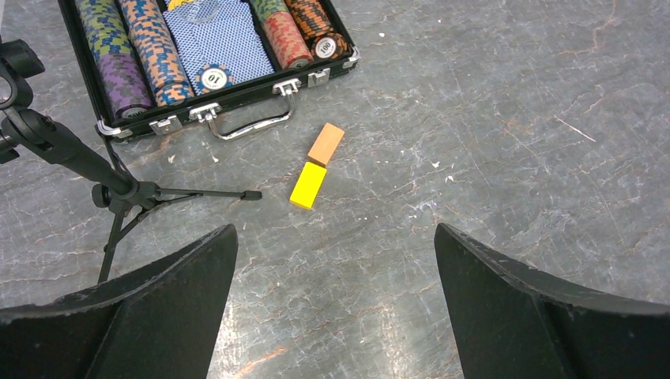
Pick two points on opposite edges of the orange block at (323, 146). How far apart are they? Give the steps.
True span ≈ 5.1 cm
Edge pixels: (315, 162), (336, 126)
Apparent span = √((336 − 315)² + (162 − 126)²) = 42 px
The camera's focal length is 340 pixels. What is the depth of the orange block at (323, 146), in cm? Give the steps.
Depth = focal length × true span ÷ apparent span = 340 × 5.1 ÷ 42 = 41.3 cm
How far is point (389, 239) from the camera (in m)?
0.395
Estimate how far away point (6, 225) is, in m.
0.335
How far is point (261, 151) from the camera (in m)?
0.400
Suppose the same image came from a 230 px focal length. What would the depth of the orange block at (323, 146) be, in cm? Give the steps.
Depth = focal length × true span ÷ apparent span = 230 × 5.1 ÷ 42 = 27.9 cm
